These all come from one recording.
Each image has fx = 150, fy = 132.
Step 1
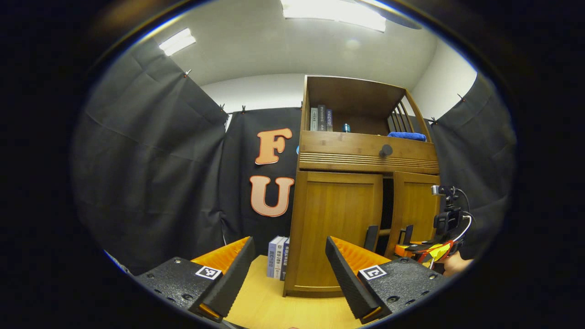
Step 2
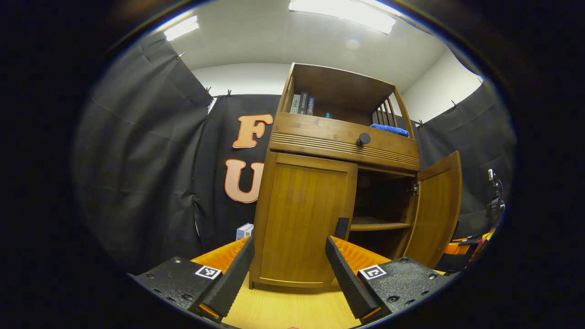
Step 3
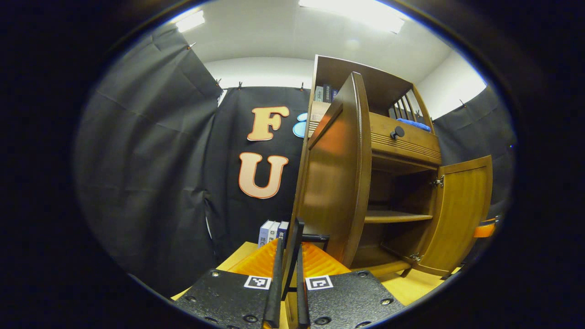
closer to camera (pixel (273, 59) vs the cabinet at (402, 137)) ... the cabinet at (402, 137)
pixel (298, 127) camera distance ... 86.0 centimeters
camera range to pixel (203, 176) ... 81.3 centimeters
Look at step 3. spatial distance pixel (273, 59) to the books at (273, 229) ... 236.7 centimeters
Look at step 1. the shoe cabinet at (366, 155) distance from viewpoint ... 42.9 centimeters
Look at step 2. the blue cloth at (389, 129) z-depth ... 48.0 centimeters
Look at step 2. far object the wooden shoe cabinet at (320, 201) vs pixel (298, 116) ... pixel (298, 116)
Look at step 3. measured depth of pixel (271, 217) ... 81.8 centimeters
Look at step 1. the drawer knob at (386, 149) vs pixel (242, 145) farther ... pixel (242, 145)
